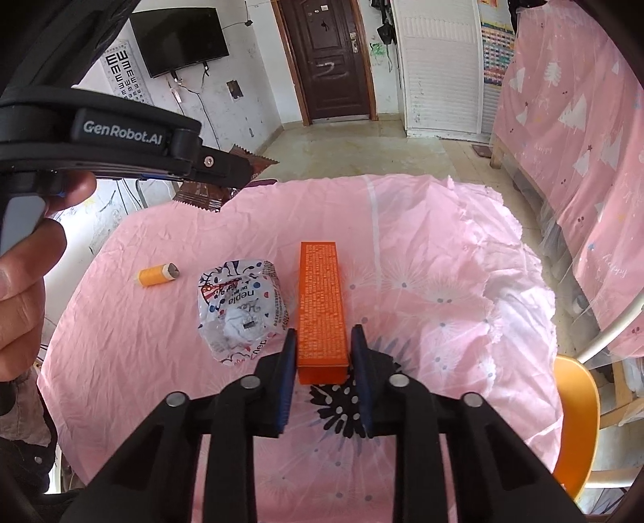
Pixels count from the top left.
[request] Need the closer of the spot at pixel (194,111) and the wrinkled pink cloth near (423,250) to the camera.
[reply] wrinkled pink cloth near (423,250)
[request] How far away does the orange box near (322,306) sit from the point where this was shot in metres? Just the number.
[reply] 0.13
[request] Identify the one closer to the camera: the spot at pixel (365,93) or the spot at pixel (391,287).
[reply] spot at pixel (391,287)
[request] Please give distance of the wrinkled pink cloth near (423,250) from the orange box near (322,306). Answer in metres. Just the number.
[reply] 0.09
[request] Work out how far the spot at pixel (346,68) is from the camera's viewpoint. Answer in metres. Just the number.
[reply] 2.00
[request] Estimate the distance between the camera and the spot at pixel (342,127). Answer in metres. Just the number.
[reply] 2.37
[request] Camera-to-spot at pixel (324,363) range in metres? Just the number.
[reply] 0.10
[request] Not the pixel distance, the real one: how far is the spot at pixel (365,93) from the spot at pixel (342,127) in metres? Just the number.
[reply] 0.52
